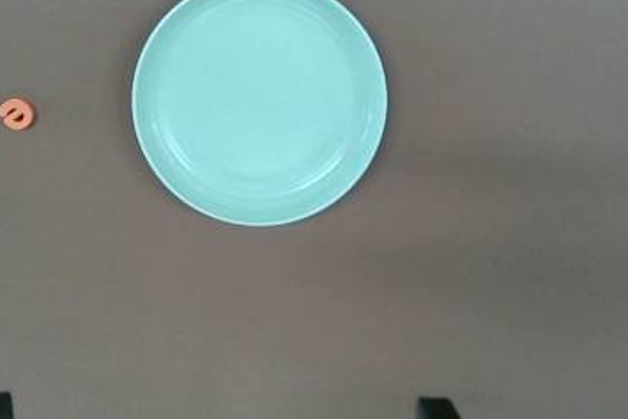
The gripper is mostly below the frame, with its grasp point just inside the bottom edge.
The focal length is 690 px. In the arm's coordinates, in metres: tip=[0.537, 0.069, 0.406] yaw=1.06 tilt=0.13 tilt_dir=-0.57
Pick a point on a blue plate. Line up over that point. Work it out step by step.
Blue plate: pixel (259, 89)
Going straight down, the gripper lands at: (251, 115)
Error right in the picture ≈ 0.006 m
Error up in the picture ≈ 0.022 m
Picture right, in the arm's axes = (cos(yaw), sin(yaw)) = (cos(1.06), sin(1.06)) = (0.489, 0.872)
Picture up, in the arm's axes = (-sin(yaw), cos(yaw)) = (-0.872, 0.489)
Move = error right * picture right + error up * picture up = 0.006 * (0.489, 0.872) + 0.022 * (-0.872, 0.489) = (-0.016, 0.016) m
New position = tip + move = (0.537, 0.069) + (-0.016, 0.016) = (0.521, 0.085) m
Distance to move = sqrt((-0.016)^2 + 0.016^2) = 0.023 m
Lined up already (within 0.02 m)? 0.023 >= 0.02, so no
